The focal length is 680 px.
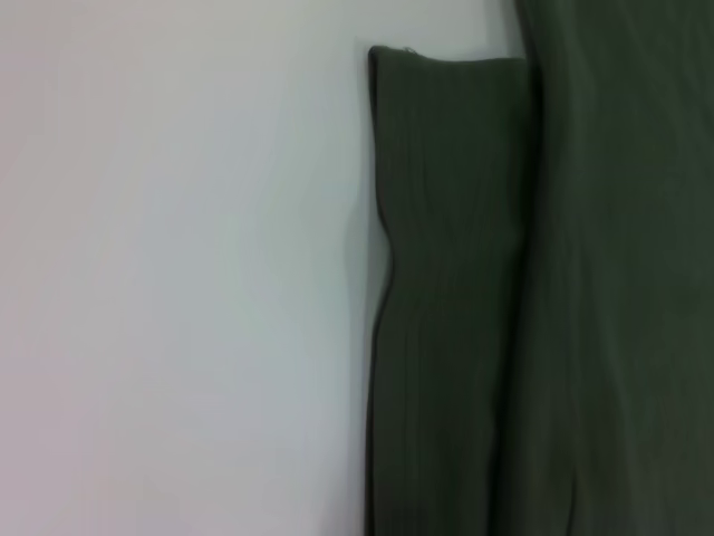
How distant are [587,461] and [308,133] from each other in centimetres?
15.7

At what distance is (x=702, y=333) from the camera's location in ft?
1.009

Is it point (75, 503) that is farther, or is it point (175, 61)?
point (175, 61)

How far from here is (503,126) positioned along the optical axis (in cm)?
26.4

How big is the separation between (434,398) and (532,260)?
0.224ft

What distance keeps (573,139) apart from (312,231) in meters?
0.125

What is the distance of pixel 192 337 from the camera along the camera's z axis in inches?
7.43

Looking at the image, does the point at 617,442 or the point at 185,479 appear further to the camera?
the point at 617,442

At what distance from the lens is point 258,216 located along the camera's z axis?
0.206 m

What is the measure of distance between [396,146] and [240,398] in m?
0.102

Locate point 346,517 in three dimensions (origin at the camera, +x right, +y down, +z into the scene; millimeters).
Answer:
(-1, 73, 204)

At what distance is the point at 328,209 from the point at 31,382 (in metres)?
0.100

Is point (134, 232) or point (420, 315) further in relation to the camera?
point (420, 315)

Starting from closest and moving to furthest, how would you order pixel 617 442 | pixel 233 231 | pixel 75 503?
pixel 75 503
pixel 233 231
pixel 617 442

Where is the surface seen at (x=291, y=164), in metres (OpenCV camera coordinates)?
(-0.018, -0.034, 0.215)

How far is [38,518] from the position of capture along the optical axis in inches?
6.37

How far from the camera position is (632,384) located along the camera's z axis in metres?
0.276

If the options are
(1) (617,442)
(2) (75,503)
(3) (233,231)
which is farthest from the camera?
(1) (617,442)

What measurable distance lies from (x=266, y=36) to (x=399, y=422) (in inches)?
5.17

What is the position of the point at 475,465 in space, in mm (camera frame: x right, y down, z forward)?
(43, 65, 230)

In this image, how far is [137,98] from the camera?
19.3 centimetres

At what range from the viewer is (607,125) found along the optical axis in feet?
0.981

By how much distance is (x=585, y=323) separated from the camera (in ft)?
0.875
